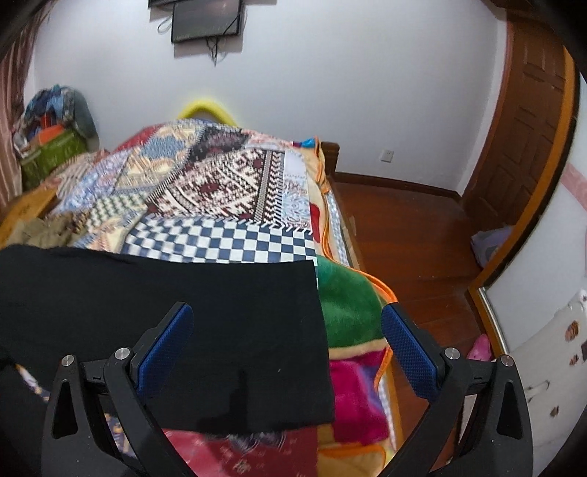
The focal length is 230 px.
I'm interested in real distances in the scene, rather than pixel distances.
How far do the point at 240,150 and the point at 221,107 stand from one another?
1.021 metres

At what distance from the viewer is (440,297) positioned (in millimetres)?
929

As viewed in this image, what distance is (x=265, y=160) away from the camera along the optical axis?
467 millimetres

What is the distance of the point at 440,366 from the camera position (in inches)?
2.46

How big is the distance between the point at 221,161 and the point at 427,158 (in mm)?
1767

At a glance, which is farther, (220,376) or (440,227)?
(440,227)

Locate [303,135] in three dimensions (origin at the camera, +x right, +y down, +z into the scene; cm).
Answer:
(11.5, -72.9, 140.0)

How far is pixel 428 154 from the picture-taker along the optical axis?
58.77 inches

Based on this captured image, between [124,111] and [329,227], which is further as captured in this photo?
[124,111]

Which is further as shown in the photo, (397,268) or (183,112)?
(183,112)

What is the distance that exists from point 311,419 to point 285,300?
131mm

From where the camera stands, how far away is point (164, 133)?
22.13 inches

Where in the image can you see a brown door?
[528, 110]

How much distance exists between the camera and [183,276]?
24.0 cm

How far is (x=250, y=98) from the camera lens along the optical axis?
1.184 metres

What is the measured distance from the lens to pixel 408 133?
1.370 metres

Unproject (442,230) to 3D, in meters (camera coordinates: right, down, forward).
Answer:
(1.073, -0.092, 1.297)

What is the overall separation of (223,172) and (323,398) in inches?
16.28
